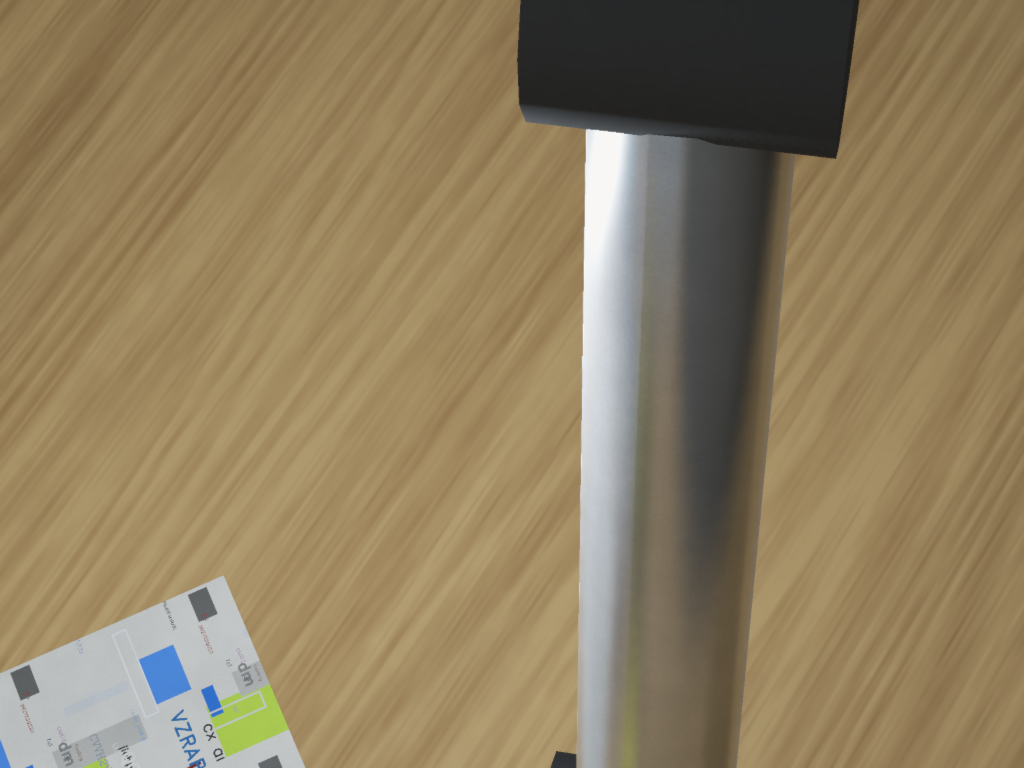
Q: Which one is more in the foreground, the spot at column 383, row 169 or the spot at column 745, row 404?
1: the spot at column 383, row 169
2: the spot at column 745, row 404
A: 2
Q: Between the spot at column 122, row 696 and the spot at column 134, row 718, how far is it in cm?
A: 1.0 centimetres.
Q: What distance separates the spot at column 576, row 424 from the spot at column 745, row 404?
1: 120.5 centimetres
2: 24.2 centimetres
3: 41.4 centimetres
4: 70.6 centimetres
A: 3
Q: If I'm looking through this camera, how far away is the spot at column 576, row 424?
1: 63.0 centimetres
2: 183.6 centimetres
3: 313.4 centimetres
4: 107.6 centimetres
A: 4
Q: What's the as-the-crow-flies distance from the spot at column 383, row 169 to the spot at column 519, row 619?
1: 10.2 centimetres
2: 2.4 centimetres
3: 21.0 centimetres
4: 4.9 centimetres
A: 3
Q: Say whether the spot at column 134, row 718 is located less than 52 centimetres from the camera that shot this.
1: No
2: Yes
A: 1
